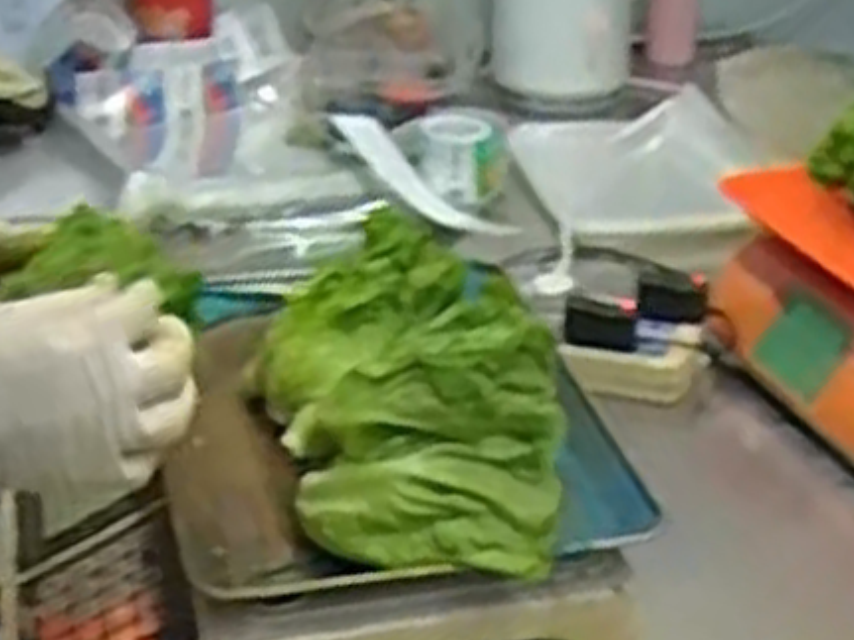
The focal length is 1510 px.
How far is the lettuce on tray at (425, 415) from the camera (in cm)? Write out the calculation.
Endpoints: (392, 207), (392, 568)
True span ~ 18.3 cm
Apparent span = 568 - 207 = 361 px
Depth = focal length * true span / apparent span = 1510 * 18.3 / 361 = 76.5 cm
